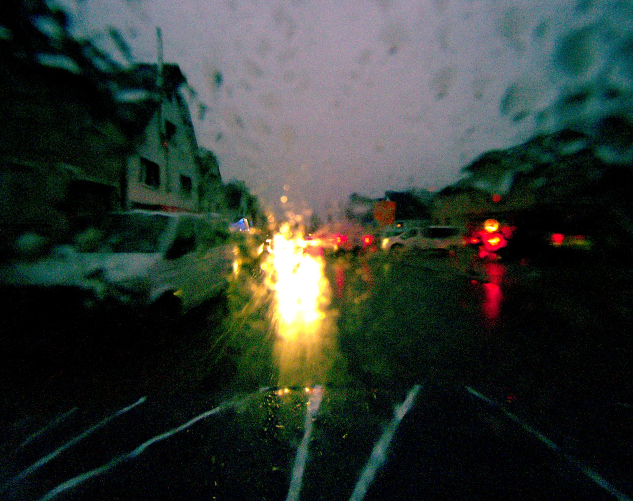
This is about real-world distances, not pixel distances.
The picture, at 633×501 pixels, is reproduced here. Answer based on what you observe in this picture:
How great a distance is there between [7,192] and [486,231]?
3734cm

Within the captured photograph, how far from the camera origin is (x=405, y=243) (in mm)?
19602

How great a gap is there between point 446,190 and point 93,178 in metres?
40.5

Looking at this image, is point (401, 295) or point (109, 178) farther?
point (109, 178)

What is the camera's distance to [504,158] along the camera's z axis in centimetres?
3562

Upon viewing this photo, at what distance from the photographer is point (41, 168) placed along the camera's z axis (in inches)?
339

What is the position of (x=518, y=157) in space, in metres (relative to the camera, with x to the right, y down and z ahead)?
(21.33, -9.84, 30.28)

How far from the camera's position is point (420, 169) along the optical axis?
22.2 metres

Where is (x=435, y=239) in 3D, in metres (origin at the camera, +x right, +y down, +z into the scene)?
(7.97, -0.76, 19.29)

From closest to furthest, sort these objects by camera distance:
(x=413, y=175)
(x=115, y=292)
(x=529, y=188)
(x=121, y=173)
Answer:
(x=115, y=292) → (x=121, y=173) → (x=413, y=175) → (x=529, y=188)

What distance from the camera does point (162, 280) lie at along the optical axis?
13.2ft

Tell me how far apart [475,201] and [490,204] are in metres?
2.61

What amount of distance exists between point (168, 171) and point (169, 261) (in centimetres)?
1364

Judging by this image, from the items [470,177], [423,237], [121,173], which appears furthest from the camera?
[470,177]

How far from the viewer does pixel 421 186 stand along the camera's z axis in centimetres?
2237

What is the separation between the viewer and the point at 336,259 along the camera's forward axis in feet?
59.5

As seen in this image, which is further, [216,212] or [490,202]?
[490,202]

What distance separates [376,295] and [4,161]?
10.3 meters

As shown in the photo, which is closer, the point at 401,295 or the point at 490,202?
the point at 401,295

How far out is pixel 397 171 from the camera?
22745 mm

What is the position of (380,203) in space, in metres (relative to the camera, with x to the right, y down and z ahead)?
(5.17, -3.74, 23.29)

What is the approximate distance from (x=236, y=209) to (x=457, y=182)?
32485mm

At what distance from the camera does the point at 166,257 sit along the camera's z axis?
13.8ft
